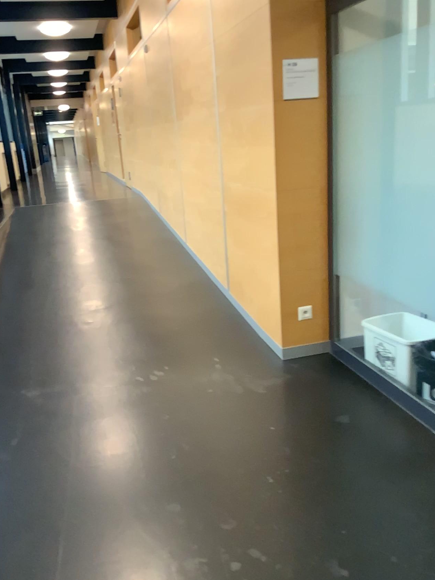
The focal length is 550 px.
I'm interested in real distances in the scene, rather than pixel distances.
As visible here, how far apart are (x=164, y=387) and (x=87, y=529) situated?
1.17m

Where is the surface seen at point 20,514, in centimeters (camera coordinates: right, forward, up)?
(-79, 218, -89)

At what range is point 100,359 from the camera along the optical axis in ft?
11.8

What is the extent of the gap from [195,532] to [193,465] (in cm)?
42

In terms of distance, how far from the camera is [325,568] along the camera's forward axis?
5.98 ft

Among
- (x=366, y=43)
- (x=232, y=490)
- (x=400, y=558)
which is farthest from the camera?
(x=366, y=43)

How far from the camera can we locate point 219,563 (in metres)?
1.87

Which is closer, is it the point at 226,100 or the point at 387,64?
the point at 387,64

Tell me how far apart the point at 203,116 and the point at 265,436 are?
2.89m

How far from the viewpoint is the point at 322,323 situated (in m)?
3.45

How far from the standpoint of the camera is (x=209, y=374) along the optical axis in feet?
10.9

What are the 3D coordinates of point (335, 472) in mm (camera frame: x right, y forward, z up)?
(491, 2312, -762)

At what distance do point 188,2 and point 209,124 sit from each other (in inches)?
44.8

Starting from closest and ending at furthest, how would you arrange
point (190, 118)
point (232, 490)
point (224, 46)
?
1. point (232, 490)
2. point (224, 46)
3. point (190, 118)

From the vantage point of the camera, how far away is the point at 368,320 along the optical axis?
3.24m

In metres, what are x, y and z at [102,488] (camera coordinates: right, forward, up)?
(-0.48, 2.30, -0.83)

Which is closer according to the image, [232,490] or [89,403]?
[232,490]

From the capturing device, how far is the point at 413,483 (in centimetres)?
222

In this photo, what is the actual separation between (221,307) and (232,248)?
0.50m

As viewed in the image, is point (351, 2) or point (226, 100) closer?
point (351, 2)

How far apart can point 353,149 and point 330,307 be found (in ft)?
3.17

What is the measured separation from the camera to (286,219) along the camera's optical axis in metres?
3.20

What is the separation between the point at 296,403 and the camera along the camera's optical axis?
9.59 ft
